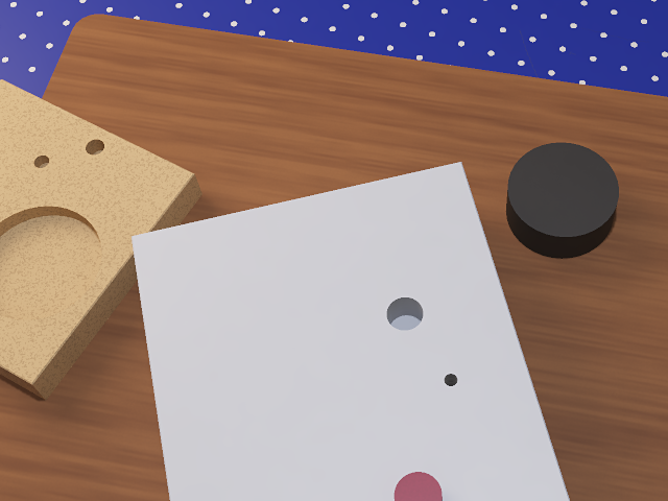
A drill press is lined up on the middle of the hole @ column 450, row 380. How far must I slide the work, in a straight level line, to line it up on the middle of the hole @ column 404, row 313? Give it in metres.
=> 0.03
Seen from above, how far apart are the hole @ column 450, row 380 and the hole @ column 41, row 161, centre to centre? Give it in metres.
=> 0.20
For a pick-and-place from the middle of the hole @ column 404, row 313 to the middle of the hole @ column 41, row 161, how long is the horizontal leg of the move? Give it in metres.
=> 0.17
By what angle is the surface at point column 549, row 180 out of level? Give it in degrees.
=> 0
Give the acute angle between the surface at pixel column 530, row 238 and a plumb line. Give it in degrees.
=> 0
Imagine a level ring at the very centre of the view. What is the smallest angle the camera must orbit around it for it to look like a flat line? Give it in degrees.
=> 61
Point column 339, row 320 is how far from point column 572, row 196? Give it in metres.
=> 0.11
